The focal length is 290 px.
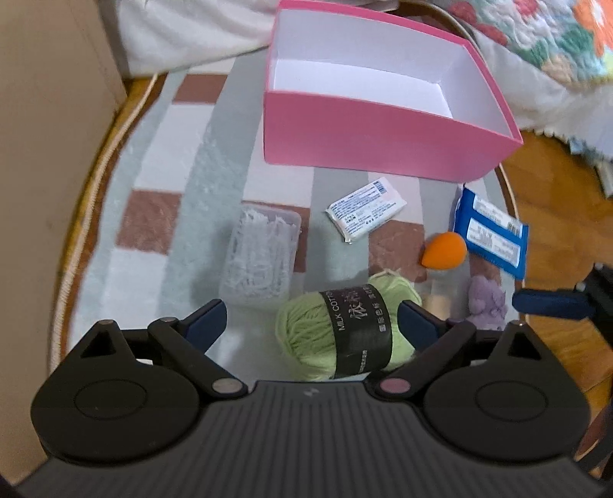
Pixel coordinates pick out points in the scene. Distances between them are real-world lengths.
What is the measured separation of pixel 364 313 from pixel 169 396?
150 mm

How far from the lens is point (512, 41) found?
25.9 cm

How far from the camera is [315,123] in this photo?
0.238 metres

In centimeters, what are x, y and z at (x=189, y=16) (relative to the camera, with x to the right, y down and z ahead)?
(-16.3, -30.2, 27.9)

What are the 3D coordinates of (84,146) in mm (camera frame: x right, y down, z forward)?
(-258, -105, 243)

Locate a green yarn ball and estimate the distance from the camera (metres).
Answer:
[345,329], 0.179 metres

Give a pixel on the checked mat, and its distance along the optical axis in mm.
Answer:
(172, 184), 274 mm

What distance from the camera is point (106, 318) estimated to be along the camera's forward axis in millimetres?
216

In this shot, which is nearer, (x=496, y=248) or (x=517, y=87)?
(x=496, y=248)

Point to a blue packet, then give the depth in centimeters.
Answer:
[490,234], 29.5 centimeters

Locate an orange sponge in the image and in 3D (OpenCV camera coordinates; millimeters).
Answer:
(444, 249), at (135, 12, 261)

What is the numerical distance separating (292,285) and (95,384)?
8.25 inches

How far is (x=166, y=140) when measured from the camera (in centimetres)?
29.2

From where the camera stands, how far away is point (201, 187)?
0.277 metres

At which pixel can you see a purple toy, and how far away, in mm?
(488, 303), 245 mm

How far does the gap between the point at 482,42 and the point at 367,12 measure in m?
0.186

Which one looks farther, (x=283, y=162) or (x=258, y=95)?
(x=258, y=95)

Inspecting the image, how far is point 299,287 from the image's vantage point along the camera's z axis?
257mm

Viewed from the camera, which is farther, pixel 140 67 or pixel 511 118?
pixel 140 67

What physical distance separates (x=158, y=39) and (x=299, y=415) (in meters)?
0.440

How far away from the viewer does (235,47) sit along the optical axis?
34.1 centimetres

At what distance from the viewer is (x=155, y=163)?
0.280 metres

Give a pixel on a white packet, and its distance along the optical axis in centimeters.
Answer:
(366,210), 27.1 centimeters
